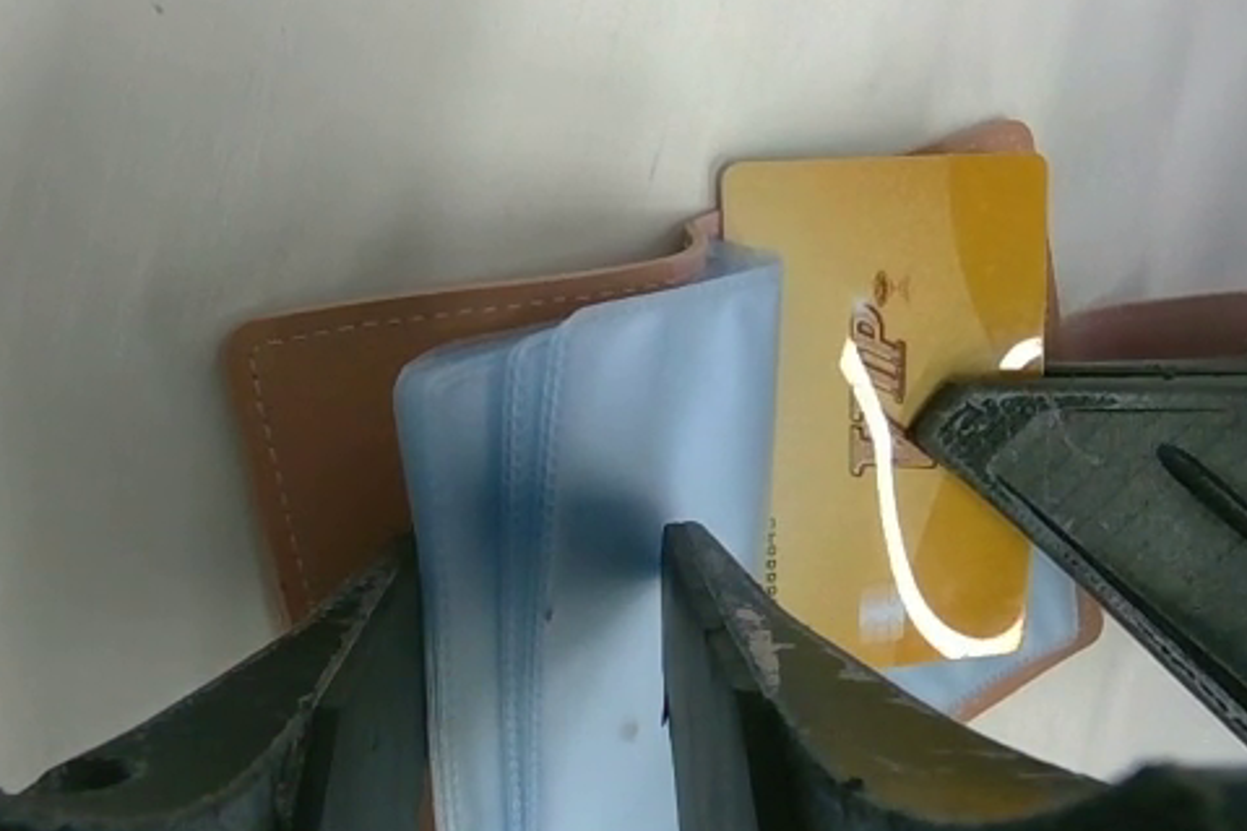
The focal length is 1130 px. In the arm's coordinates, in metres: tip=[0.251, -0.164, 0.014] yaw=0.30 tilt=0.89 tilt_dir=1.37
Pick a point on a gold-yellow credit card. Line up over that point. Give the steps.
Gold-yellow credit card: pixel (907, 238)
Where the gripper would land: (547, 550)
Error right in the image ~ 0.066 m
Error up in the image ~ 0.041 m
Image right, in the arm's axes = (cos(yaw), sin(yaw)) = (cos(0.30), sin(0.30)) = (0.955, 0.296)
Image up, in the arm's axes = (-sin(yaw), cos(yaw)) = (-0.296, 0.955)
Move = error right * image right + error up * image up = 0.066 * (0.955, 0.296) + 0.041 * (-0.296, 0.955) = (0.051, 0.059) m
Goal = tip + move = (0.251, -0.164) + (0.051, 0.059) = (0.302, -0.105) m
Distance to move = sqrt(0.051**2 + 0.059**2) = 0.078 m
Lined up before the move (within 0.02 m)? 0.078 >= 0.02, so no
